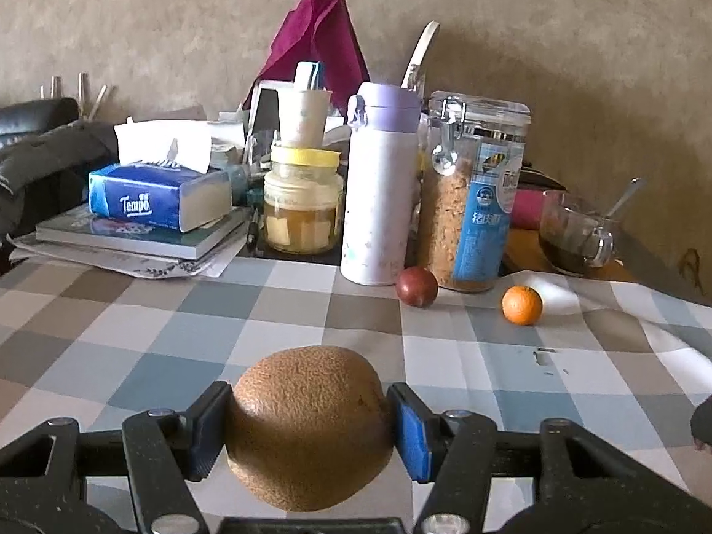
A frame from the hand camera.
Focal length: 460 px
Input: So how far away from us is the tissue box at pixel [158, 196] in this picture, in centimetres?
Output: 48.5 centimetres.
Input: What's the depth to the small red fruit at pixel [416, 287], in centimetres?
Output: 39.5 centimetres.
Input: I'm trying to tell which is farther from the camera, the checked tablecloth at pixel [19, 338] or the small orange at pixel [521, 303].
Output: The small orange.
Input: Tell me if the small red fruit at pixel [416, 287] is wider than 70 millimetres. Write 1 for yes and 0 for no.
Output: 0
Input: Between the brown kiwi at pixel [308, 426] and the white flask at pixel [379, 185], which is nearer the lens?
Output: The brown kiwi.
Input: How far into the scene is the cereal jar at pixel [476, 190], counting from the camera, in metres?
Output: 0.392 metres.
